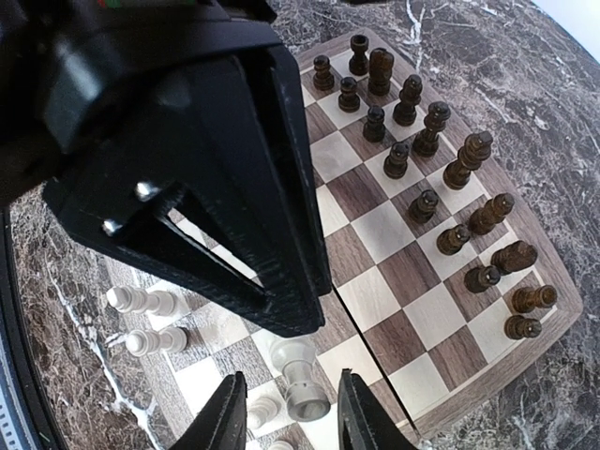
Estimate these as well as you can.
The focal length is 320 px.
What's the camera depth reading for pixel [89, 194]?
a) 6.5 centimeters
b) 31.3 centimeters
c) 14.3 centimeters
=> a) 6.5 centimeters
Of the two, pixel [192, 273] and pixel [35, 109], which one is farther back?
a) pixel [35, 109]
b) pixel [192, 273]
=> b) pixel [192, 273]
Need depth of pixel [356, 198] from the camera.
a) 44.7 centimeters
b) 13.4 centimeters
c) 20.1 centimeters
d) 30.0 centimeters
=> c) 20.1 centimeters
